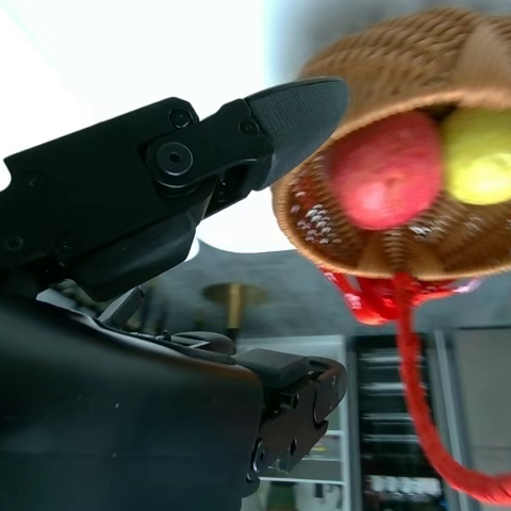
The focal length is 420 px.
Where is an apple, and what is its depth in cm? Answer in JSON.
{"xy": [384, 170], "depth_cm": 21.3}
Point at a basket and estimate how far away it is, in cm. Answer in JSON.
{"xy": [423, 64], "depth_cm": 15.6}
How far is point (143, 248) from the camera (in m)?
0.08
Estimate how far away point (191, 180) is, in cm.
8.2
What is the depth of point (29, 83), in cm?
26.2
